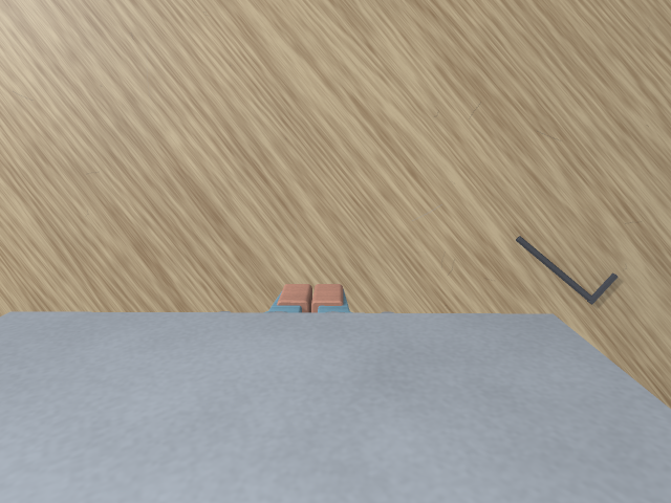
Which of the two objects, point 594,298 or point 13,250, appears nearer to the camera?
point 594,298

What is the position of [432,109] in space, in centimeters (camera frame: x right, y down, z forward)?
(4.6, -6.8, 20.0)

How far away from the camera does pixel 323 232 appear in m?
0.206

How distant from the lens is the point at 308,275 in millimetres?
207

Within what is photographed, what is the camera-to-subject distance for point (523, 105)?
196 millimetres

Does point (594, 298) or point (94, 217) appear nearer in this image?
point (594, 298)

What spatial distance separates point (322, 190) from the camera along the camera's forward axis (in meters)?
0.205

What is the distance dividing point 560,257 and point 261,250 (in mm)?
143

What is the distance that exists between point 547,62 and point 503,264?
96 mm

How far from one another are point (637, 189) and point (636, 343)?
0.234 ft

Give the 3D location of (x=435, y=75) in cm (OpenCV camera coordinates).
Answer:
(4.8, -8.4, 19.9)

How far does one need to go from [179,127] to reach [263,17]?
68 millimetres

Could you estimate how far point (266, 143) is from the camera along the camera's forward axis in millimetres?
207

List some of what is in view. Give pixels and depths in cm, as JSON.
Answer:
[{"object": "hex key", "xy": [565, 277], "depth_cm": 19.4}]

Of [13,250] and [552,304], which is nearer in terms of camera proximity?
[552,304]

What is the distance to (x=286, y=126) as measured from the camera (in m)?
0.206

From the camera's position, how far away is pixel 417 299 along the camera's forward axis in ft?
0.665

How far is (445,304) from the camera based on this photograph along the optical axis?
201 millimetres
